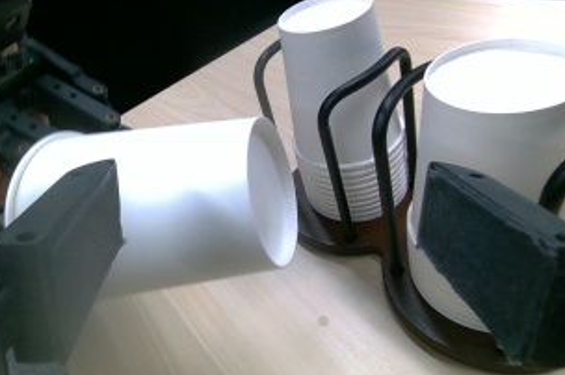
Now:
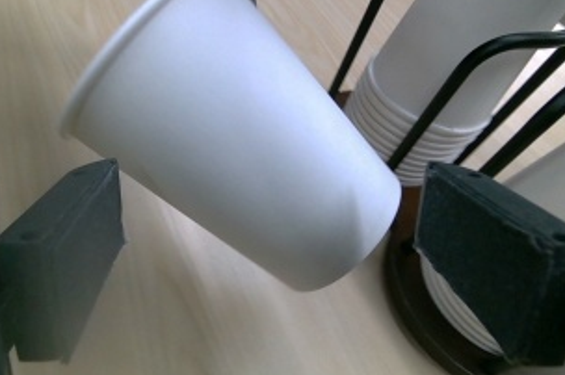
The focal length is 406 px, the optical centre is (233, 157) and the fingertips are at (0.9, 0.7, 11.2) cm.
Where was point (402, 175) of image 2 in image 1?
[355, 211]
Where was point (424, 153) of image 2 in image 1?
[355, 189]
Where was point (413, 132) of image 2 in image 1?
[334, 177]
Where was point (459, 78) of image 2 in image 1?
[325, 129]
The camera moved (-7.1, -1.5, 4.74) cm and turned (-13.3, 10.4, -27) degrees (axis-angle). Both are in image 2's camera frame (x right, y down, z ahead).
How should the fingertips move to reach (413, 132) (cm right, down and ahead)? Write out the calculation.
Match in image 1: (334, 177)
Lens distortion: small
With the camera's turn undone = (334, 177) rotated by (13.3, -10.4, 27) degrees = (263, 112)
Disparity in x = 263 - 413 = -150 px
Pixels from centre = 263 - 233 = 30 px
Depth = (focal length × move right - pixels from centre × move ahead) / disparity = (406 × (-7.1) - 30 × 4.74) / (-150) = (-2882.6 - 142.2) / (-150) = -3024.8 / (-150) = 20.2 cm
Right of the camera = (x - centre x) × depth / focal length = (413 - 233) × 20.2 / 406 = 9.0 cm
Down from the camera = (y - centre y) × depth / focal length = (132 - 157) × 20.2 / 406 = -1.2 cm
From the fingertips = (right, down, depth) - fingertips = (9.0, -1.2, 20.2) - (0.9, 0.7, 11.2) = (8.1, -1.9, 9.0) cm
Between the fingers? no
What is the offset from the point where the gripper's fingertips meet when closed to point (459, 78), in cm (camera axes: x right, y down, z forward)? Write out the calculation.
Match in image 1: (325, 129)
Lens distortion: small
With the camera's turn undone = (325, 129) rotated by (13.3, -10.4, 27) degrees = (279, 65)
Disparity in x = 279 - 459 = -180 px
Pixels from centre = 279 - 233 = 46 px
Depth = (focal length × move right - pixels from centre × move ahead) / disparity = (406 × (-7.1) - 46 × 4.74) / (-180) = (-2882.6 - 218.04) / (-180) = -3100.64 / (-180) = 17.2 cm
Right of the camera = (x - centre x) × depth / focal length = (459 - 233) × 17.2 / 406 = 9.6 cm
Down from the camera = (y - centre y) × depth / focal length = (78 - 157) × 17.2 / 406 = -3.3 cm
From the fingertips = (right, down, depth) - fingertips = (9.6, -3.3, 17.2) - (0.9, 0.7, 11.2) = (8.7, -4.0, 6.0) cm
Between the fingers? no
